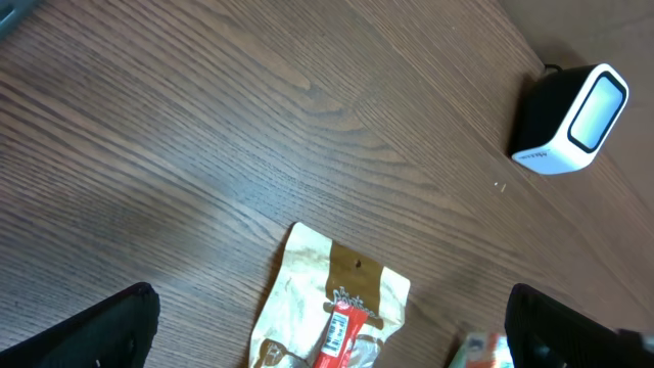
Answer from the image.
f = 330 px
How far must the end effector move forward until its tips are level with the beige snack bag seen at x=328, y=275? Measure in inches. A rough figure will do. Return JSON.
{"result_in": 6}

